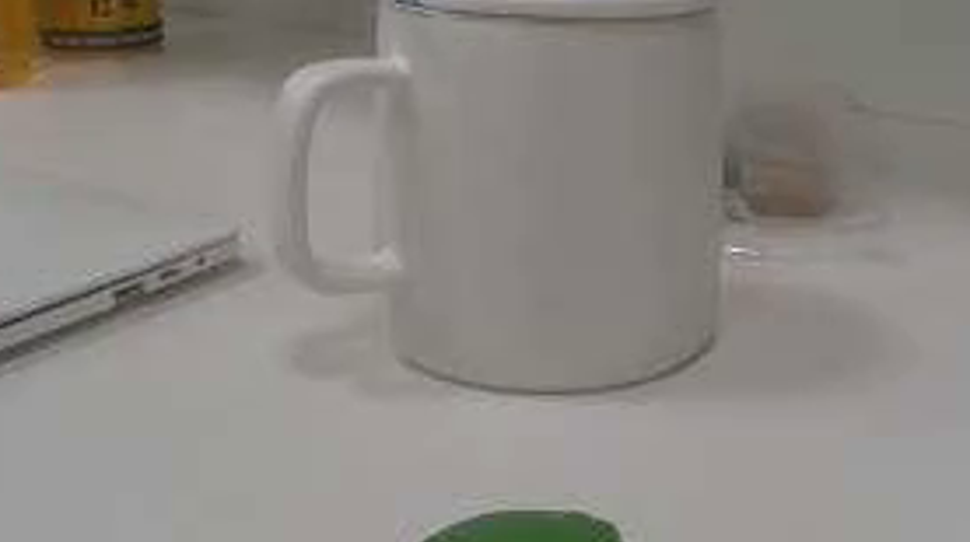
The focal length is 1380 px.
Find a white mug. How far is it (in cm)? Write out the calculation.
Location: (544, 85)
Edge pixels: (275, 162), (720, 174)
Size in the image = sqrt((720 - 275)**2 + (174 - 162)**2) = 445 px
Actual size ~ 10.8 cm
Depth = focal length * actual size / size in the image = 1380 * 10.8 / 445 = 33.5 cm
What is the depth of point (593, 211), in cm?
32.0
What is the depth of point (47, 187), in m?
0.461
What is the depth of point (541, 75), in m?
0.306
